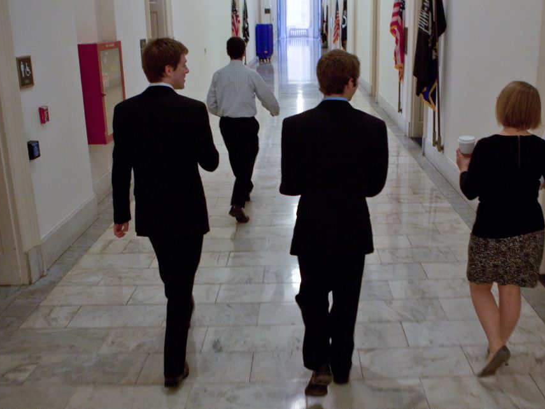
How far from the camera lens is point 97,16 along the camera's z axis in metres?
6.39

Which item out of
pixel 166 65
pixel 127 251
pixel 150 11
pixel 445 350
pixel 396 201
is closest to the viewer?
pixel 166 65

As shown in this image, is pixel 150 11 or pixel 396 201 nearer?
pixel 396 201

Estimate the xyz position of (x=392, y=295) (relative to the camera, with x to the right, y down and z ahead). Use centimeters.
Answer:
(78, 60, 399)

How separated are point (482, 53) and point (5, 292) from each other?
14.1ft

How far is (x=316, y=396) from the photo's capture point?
292 cm

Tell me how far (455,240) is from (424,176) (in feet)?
6.71

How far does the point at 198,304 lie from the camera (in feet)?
13.0

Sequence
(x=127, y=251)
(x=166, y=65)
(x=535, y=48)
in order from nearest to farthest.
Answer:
(x=166, y=65) < (x=535, y=48) < (x=127, y=251)

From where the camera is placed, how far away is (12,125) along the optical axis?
4.12 metres

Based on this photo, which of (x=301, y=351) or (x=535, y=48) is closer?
(x=301, y=351)

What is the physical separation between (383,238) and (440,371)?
2.00 metres

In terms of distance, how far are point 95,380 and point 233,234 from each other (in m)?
2.22

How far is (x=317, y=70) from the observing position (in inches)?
104

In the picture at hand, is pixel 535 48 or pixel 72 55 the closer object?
pixel 535 48

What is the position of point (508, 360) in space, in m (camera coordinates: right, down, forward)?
(1.23, 0.82, 3.15)

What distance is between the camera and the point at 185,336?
3017 mm

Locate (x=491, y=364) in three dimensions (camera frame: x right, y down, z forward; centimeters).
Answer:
(107, 78, 295)

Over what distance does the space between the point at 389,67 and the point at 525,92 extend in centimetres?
842

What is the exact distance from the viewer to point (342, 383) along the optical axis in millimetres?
3013

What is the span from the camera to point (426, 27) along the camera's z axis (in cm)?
685

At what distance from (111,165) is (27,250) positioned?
270 centimetres

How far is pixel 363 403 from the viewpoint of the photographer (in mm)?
2870
